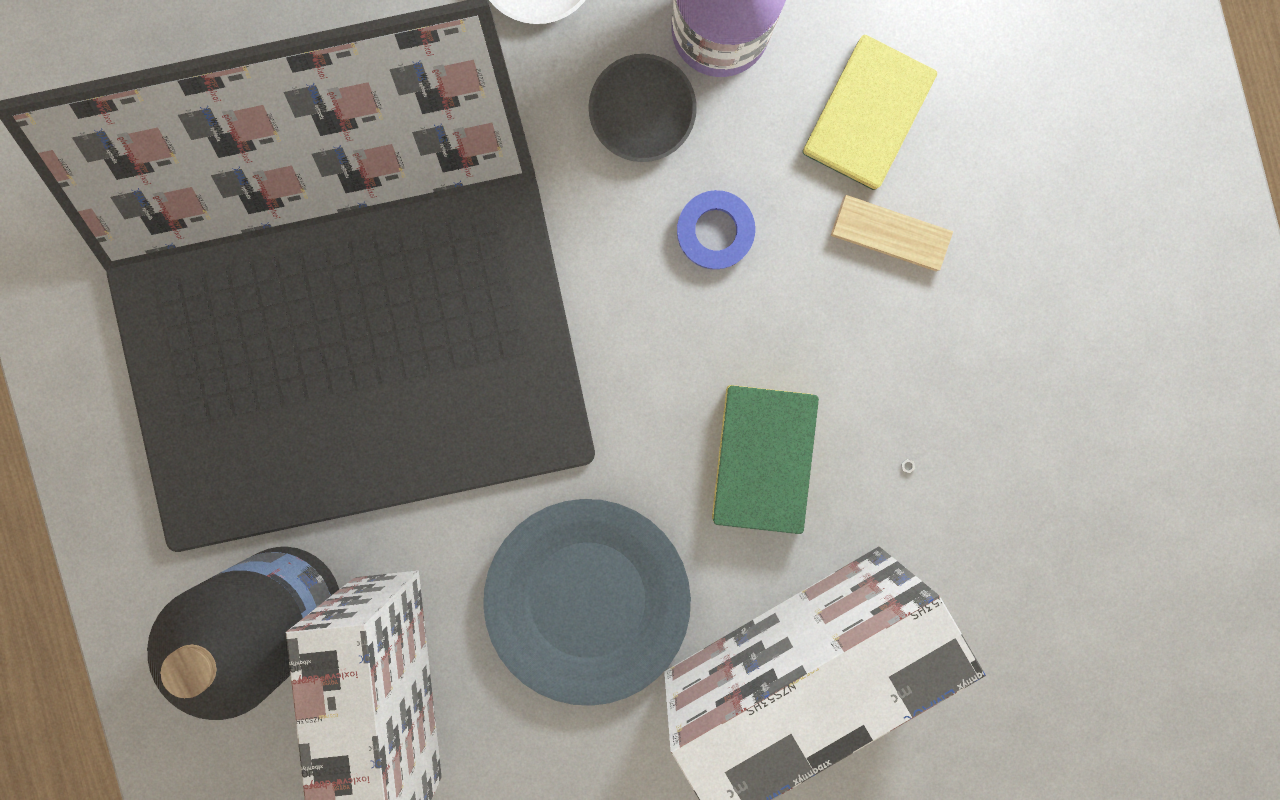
The distance from the bottle @ (235, 632) to the box @ (814, 681) is 1.2 ft.
Comparing the block @ (891, 233) with the box @ (814, 681), the nearer to the camera is the box.
Point (311, 522) appears at a camera distance of 4.7 ft.
